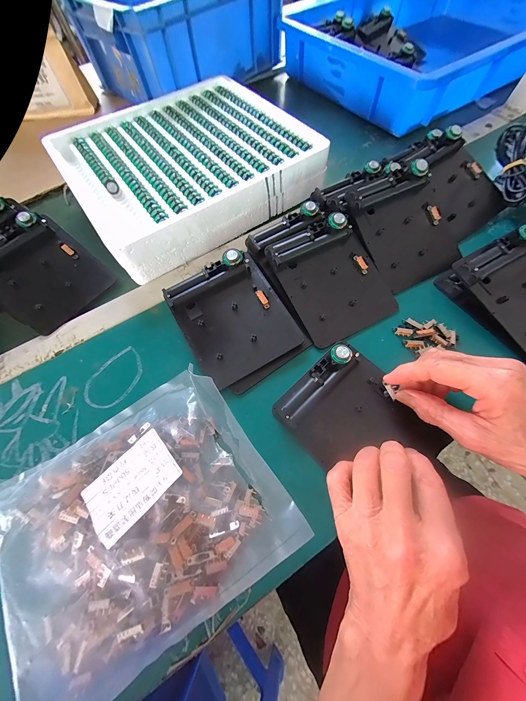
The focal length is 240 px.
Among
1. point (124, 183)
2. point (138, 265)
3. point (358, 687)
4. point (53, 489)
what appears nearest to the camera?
point (358, 687)

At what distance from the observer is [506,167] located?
0.321 m

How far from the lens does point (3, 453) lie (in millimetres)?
231

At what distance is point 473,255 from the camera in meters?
0.270

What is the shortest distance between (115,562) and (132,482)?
49mm

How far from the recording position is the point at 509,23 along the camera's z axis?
1.935 ft

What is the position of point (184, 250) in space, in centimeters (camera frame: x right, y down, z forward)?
(-10.0, -12.8, 30.7)

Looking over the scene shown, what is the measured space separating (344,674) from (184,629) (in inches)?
4.33

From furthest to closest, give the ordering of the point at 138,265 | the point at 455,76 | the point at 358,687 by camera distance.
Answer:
the point at 455,76 → the point at 138,265 → the point at 358,687

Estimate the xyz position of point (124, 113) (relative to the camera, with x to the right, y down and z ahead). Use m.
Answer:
(-0.226, -0.386, 0.390)

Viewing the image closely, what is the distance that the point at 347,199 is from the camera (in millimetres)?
279

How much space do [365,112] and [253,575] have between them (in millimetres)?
688

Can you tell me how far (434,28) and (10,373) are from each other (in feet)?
3.939

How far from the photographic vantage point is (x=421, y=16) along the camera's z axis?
0.615m

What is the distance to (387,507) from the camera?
0.525 feet

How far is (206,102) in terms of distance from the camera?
40.2 cm

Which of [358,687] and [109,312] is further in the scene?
[109,312]

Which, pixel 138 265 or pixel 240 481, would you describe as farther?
pixel 138 265

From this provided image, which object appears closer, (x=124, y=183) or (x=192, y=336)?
(x=192, y=336)

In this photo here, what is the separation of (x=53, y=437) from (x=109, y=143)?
414mm

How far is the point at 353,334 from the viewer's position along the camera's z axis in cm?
26.4

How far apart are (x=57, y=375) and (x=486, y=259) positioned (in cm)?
48.2

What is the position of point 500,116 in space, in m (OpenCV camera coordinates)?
(0.424, -0.417, 0.427)
